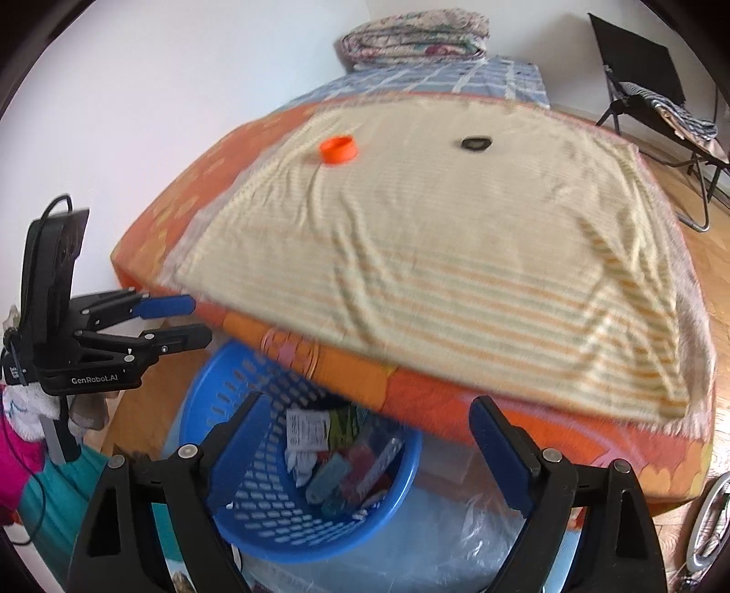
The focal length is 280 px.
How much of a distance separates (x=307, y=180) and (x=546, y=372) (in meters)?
0.320

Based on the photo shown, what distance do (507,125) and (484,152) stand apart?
4.61 inches

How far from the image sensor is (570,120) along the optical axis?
0.305 metres

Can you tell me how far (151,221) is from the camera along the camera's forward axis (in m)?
0.503

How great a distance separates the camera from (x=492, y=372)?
0.156 m

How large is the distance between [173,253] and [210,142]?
0.711 metres

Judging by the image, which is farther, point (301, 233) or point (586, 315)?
point (301, 233)

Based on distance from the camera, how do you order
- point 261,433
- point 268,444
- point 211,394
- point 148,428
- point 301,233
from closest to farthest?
1. point 261,433
2. point 301,233
3. point 211,394
4. point 268,444
5. point 148,428

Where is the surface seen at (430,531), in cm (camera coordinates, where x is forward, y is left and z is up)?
(33.2, -9.6, -33.0)

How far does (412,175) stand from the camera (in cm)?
26.9

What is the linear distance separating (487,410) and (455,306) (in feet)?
0.336

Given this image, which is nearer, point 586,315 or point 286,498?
point 586,315

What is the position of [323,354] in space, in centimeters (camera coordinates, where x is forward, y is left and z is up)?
(19.4, 3.1, -2.6)

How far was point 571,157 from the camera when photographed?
24.4 cm

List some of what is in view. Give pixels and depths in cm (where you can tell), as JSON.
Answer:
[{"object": "bed", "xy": [283, 337], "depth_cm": 20.8}, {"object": "folding chair", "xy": [657, 86]}, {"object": "folded quilt", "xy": [415, 33]}]

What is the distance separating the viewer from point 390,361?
177 mm

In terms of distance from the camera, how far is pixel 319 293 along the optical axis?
216 millimetres

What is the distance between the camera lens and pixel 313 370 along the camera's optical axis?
0.624 feet
